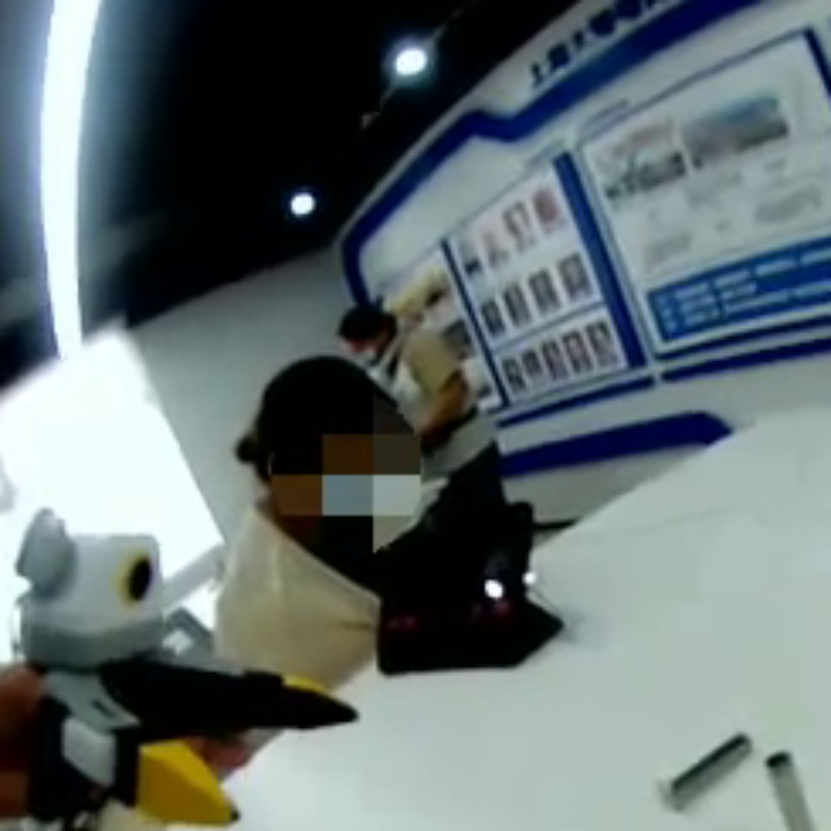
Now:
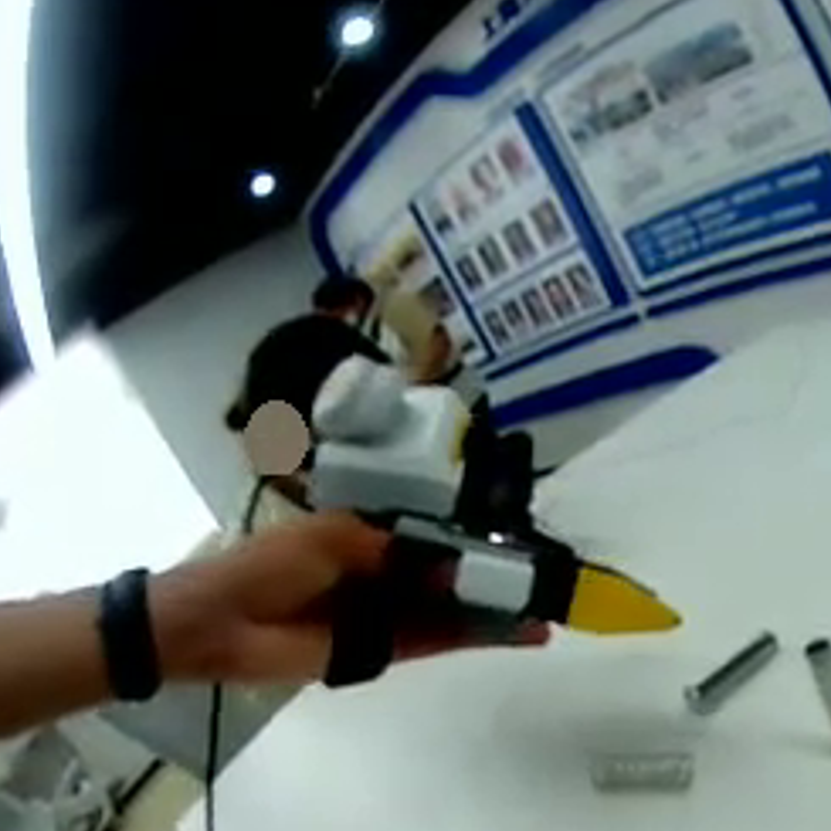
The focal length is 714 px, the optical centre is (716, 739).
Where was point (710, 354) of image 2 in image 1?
[721, 425]
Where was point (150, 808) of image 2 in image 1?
[127, 817]
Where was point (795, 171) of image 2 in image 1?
[820, 247]
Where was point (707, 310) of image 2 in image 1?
[721, 379]
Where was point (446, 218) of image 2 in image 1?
[475, 261]
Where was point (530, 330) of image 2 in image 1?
[547, 382]
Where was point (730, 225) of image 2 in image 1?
[752, 296]
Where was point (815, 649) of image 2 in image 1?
[776, 761]
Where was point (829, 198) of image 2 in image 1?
out of view
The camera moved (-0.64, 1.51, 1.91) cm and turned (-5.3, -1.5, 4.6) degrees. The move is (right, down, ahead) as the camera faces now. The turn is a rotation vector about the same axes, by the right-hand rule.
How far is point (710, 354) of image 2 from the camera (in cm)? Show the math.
Match in image 1: (721, 425)
Lens distortion: too large to triangulate
Depth: about 256.4 cm
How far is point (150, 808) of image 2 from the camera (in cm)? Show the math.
Match in image 1: (127, 817)
Lens distortion: too large to triangulate
Depth: about 290.8 cm
